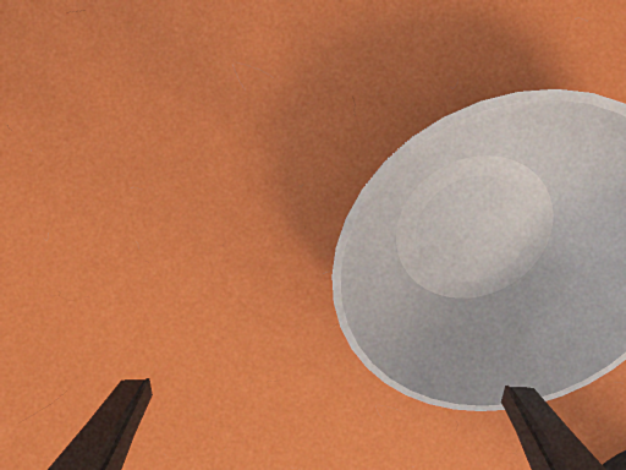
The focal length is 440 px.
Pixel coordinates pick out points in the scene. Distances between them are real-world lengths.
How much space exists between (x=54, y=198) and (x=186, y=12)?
9.6 centimetres

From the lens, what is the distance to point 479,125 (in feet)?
0.509

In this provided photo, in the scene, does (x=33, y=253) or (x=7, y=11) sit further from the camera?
(x=33, y=253)

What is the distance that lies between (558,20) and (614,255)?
3.66 inches

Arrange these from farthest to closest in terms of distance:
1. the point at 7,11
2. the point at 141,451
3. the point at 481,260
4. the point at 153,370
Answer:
the point at 141,451
the point at 153,370
the point at 481,260
the point at 7,11

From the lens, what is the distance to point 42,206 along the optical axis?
7.40 inches

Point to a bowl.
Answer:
[492, 252]

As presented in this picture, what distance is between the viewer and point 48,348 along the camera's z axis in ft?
0.720

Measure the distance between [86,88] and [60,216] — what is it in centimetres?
5.7

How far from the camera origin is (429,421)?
24.3 centimetres

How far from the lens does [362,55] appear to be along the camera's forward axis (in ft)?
0.539

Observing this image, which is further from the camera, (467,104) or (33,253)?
(33,253)

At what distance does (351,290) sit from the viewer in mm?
169

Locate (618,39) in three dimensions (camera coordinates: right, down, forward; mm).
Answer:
(113, -72, 163)

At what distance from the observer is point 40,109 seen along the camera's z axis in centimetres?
17.1

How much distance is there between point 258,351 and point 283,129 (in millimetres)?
113

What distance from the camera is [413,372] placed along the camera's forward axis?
183 mm

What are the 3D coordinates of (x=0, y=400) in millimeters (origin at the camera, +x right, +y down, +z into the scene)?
(-167, 89, 234)
